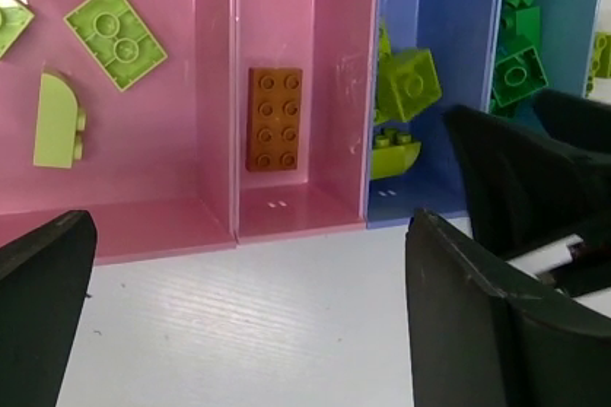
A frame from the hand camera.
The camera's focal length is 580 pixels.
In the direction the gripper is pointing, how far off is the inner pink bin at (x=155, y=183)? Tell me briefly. Estimated 12.7cm.
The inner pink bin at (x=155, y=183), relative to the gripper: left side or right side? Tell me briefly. Left!
